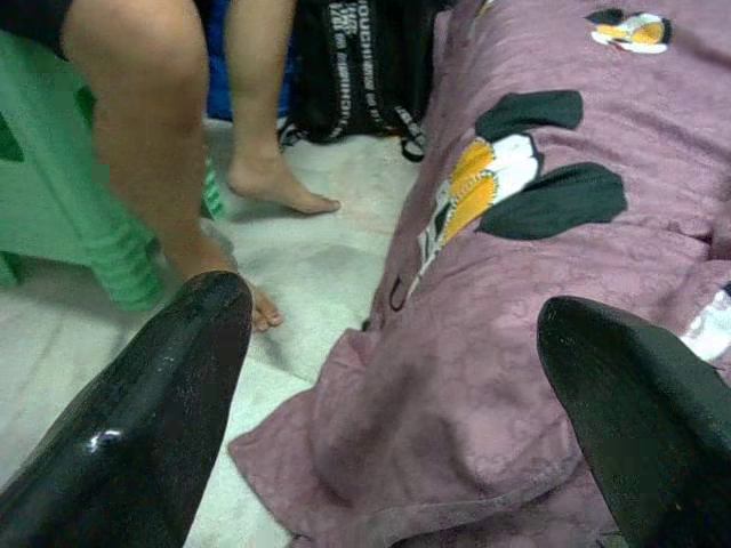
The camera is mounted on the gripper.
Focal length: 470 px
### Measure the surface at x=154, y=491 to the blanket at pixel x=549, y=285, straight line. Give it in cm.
22.7 cm

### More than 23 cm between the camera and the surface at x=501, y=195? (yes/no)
yes

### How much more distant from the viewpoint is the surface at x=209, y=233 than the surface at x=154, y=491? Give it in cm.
88.7 cm

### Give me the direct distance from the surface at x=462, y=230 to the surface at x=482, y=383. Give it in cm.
15.8 cm

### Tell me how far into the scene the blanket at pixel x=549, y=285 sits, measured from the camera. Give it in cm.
24.9 cm

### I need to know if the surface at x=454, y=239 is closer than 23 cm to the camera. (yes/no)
no

